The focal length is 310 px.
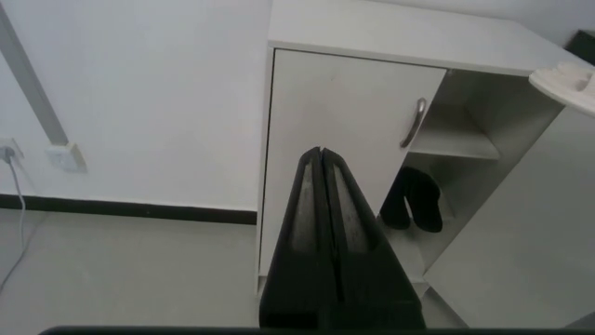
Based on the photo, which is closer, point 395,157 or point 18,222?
point 395,157

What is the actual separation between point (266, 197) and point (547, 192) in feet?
1.75

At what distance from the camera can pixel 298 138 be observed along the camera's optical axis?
0.51 metres

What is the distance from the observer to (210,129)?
33.64 inches

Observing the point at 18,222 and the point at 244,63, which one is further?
the point at 18,222

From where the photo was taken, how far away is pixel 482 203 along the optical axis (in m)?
0.70

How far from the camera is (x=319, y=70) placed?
1.404 feet

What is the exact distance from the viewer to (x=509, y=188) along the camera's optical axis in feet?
2.05

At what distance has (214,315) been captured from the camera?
90.6 cm

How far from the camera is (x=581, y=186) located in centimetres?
52.6

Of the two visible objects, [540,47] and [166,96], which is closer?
[540,47]

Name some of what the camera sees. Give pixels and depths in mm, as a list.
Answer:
- cabinet (344, 121): 490 mm

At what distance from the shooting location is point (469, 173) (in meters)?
0.76

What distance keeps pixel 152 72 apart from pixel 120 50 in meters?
0.08

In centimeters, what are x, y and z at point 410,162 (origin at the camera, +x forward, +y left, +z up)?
(93.1, -34.7, 2.4)

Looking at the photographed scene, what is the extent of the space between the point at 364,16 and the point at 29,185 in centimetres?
115.6

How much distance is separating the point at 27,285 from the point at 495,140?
134.6 cm

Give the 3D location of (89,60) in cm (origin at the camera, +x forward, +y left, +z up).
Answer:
(71.9, 49.2, 26.1)
